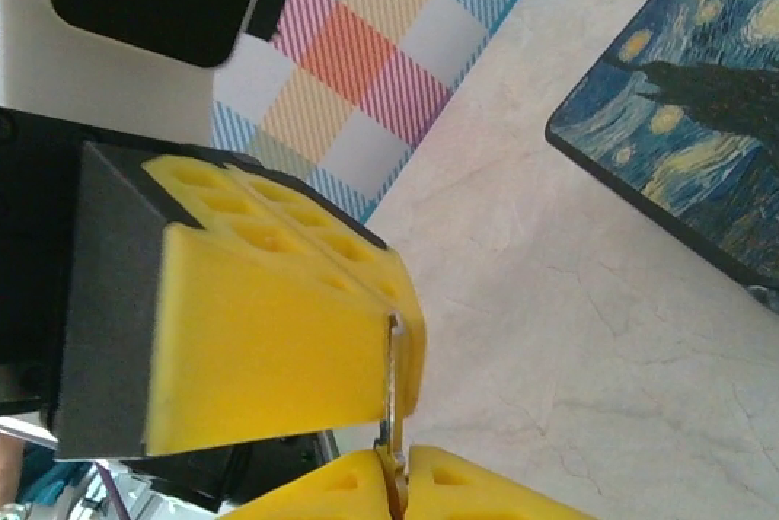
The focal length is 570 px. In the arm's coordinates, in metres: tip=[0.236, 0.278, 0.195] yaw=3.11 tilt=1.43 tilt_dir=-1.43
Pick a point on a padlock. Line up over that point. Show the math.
Padlock: at (396, 485)
Going straight down, the gripper lands at: (396, 481)
Gap right in the image ≈ 0.011 m
Gap up in the image ≈ -0.009 m
Image right, in the arm's axes = (cos(yaw), sin(yaw)) = (cos(3.11), sin(3.11)) = (-1.000, 0.032)
Image up, in the arm's axes = (-sin(yaw), cos(yaw)) = (-0.032, -1.000)
Move = gap right · image right + gap up · image up = 0.011 · (-1.000, 0.032) + (-0.009) · (-0.032, -1.000) = (-0.011, 0.009) m
Goal = tip + move = (0.236, 0.278) + (-0.011, 0.009) = (0.225, 0.287) m
Length of the move = √((-0.011)² + 0.009²) = 0.014 m
Lined up to begin with (within 0.02 m)? 0.014 < 0.02, so yes
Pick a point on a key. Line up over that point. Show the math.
Key: at (392, 379)
Going straight down, the gripper lands at: (396, 481)
Gap right in the image ≈ 0.016 m
Gap up in the image ≈ 0.004 m
Image right, in the arm's axes = (cos(yaw), sin(yaw)) = (cos(3.11), sin(3.11)) = (-1.000, 0.032)
Image up, in the arm's axes = (-sin(yaw), cos(yaw)) = (-0.032, -1.000)
Move = gap right · image right + gap up · image up = 0.016 · (-1.000, 0.032) + 0.004 · (-0.032, -1.000) = (-0.016, -0.003) m
Goal = tip + move = (0.236, 0.278) + (-0.016, -0.003) = (0.220, 0.275) m
Length of the move = √((-0.016)² + (-0.003)²) = 0.016 m
Lined up to begin with (within 0.02 m)? 0.016 < 0.02, so yes
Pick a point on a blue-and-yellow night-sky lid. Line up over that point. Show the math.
Blue-and-yellow night-sky lid: at (746, 105)
Going straight down, the gripper lands at: (396, 481)
Gap right in the image ≈ 0.084 m
Gap up in the image ≈ 0.143 m
Image right, in the arm's axes = (cos(yaw), sin(yaw)) = (cos(3.11), sin(3.11)) = (-1.000, 0.032)
Image up, in the arm's axes = (-sin(yaw), cos(yaw)) = (-0.032, -1.000)
Move = gap right · image right + gap up · image up = 0.084 · (-1.000, 0.032) + 0.143 · (-0.032, -1.000) = (-0.089, -0.140) m
Goal = tip + move = (0.236, 0.278) + (-0.089, -0.140) = (0.147, 0.138) m
Length of the move = √((-0.089)² + (-0.140)²) = 0.166 m
Lined up to begin with (within 0.02 m)? 0.166 ≥ 0.02, so no
